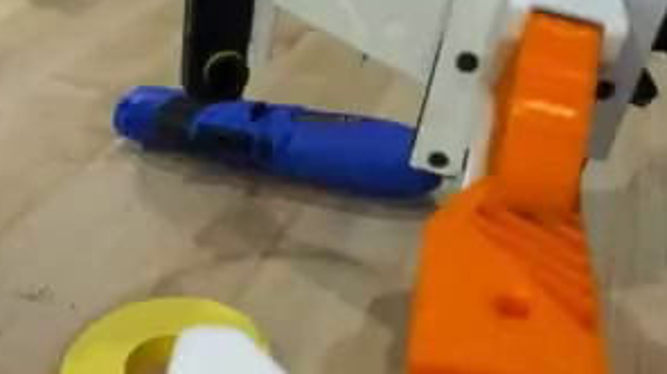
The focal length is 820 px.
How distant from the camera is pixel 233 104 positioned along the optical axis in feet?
1.677

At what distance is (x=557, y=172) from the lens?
0.193m

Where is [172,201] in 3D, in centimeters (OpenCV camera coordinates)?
(-9.4, 0.9, 48.9)

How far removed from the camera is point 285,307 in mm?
415

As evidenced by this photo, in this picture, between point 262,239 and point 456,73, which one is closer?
point 456,73

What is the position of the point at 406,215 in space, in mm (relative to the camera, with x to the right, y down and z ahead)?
(44, 17, 489)

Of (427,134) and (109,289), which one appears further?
(109,289)

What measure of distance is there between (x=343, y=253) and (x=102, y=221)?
13.6cm

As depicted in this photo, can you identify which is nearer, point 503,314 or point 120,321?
point 503,314

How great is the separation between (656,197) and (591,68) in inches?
13.74

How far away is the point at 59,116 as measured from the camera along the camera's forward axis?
56.7cm

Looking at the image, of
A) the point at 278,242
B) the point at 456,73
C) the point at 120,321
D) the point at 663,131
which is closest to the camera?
the point at 456,73

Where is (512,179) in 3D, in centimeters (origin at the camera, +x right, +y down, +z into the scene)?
(4.3, -0.2, 19.3)

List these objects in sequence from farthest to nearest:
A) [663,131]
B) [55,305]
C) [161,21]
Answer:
[161,21], [663,131], [55,305]

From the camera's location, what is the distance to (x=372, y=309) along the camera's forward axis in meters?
0.416

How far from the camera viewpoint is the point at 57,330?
396mm

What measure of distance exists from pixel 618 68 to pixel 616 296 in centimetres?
19.2

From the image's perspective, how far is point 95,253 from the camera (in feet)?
1.460

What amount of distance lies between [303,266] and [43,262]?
13.4cm

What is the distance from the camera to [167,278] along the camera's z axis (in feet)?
1.415

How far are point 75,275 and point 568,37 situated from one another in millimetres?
302

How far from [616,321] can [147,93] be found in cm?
31.1

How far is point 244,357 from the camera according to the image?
143 millimetres
